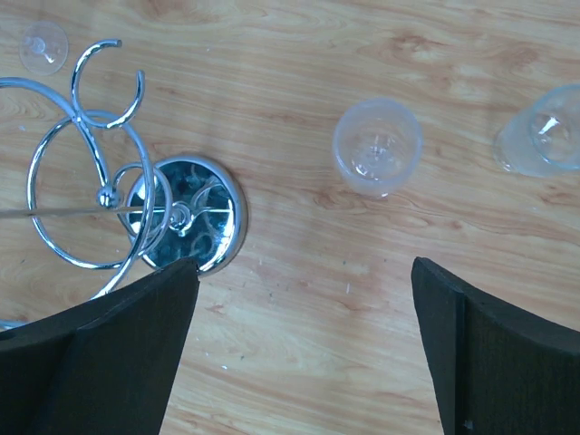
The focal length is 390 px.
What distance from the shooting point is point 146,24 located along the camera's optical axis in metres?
0.484

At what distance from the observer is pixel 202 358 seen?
0.478 metres

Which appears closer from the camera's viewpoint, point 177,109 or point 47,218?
point 177,109

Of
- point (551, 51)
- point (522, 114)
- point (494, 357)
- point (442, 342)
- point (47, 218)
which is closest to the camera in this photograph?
point (494, 357)

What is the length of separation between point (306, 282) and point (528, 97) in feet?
1.038

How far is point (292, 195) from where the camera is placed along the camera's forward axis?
1.481 feet

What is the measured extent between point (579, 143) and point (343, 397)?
0.355 meters

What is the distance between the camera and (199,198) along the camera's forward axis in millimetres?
452

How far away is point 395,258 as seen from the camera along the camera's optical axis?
42.9 cm

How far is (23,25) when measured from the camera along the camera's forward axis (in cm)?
51.8

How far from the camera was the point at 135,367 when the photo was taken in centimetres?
10.2

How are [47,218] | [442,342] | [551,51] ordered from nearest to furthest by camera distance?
[442,342] → [551,51] → [47,218]

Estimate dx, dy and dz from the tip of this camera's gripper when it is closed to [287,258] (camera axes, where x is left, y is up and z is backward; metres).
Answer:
(0.007, -0.029, -0.305)

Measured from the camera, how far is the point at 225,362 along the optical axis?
472mm

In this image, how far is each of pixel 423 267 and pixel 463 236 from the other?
0.318 meters

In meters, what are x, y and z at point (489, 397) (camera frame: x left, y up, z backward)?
(-0.042, -0.038, -0.079)

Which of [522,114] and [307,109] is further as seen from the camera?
[307,109]

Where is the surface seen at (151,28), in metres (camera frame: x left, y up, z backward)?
(0.167, 0.230, -0.482)

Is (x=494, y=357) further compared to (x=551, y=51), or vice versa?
(x=551, y=51)

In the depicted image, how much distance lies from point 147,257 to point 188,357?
0.429ft

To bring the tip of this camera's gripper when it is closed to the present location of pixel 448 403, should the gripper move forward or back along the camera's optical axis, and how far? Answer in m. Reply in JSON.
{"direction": "back", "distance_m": 0.044}

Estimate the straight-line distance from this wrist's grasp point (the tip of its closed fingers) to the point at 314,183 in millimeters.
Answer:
303

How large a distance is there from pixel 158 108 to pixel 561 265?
493 millimetres

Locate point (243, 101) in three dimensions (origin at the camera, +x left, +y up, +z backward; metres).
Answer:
(0.054, 0.136, -0.461)

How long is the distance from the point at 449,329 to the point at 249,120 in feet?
1.296

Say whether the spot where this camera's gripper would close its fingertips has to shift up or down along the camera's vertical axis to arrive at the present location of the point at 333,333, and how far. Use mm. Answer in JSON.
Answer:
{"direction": "down", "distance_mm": 115}

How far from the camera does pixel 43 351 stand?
0.070 meters
